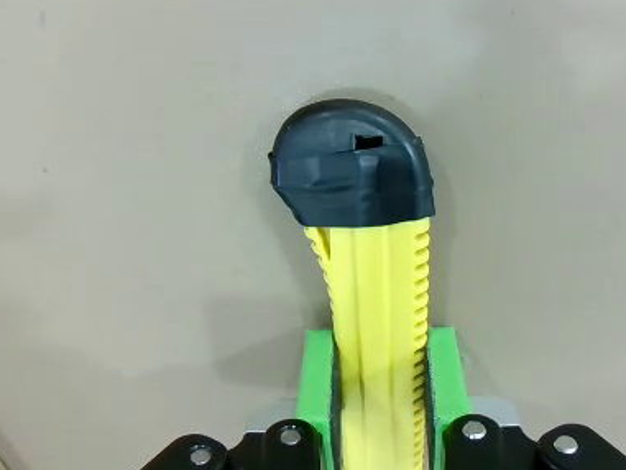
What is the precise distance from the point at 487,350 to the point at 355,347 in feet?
0.142

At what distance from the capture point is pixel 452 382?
12.2 cm

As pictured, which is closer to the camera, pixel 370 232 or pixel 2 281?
pixel 370 232

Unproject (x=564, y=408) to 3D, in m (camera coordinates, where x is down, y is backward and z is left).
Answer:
(0.053, -0.161, -0.073)

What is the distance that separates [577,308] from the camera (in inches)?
5.91

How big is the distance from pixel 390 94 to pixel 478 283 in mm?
54

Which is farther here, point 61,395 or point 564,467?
point 61,395

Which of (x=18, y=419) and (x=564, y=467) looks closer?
(x=564, y=467)

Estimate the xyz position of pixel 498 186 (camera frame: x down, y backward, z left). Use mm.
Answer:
(-12, -142, -46)

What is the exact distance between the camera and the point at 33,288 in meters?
0.173

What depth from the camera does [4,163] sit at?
160mm

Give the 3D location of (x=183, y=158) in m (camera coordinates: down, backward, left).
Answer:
(-0.019, -0.151, 0.034)

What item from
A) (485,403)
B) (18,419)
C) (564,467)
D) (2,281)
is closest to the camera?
(564,467)

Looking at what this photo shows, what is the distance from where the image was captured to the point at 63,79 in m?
0.149

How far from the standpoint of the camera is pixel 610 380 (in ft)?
0.512

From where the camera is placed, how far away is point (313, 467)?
98 millimetres

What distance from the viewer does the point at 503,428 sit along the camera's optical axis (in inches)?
4.19

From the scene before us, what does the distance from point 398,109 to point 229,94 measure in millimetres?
42

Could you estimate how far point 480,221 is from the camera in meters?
0.146

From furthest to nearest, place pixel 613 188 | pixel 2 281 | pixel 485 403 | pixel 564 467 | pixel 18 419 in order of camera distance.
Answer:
pixel 18 419, pixel 2 281, pixel 613 188, pixel 485 403, pixel 564 467

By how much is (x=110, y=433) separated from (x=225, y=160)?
0.105 metres

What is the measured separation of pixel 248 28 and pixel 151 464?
0.326ft
